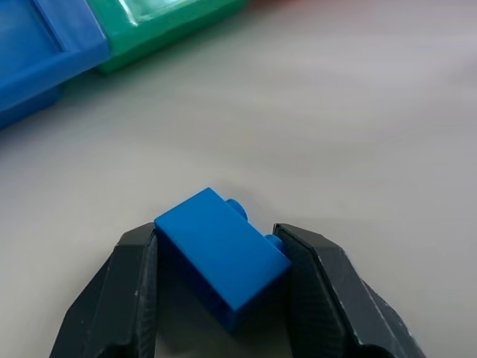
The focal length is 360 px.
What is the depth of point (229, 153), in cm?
12.6
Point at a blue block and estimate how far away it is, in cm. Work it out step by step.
Location: (228, 262)
Opposite edges: (188, 279), (250, 224)
Apparent span = sqrt((250 - 188)**2 + (279 - 224)**2) = 83 px
Actual span ~ 2.1 cm
Depth = focal length * actual span / apparent span = 360 * 2.1 / 83 = 9.1 cm
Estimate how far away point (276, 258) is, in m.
0.087
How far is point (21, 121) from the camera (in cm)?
14.3
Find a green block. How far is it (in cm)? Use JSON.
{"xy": [140, 23], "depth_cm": 13.6}
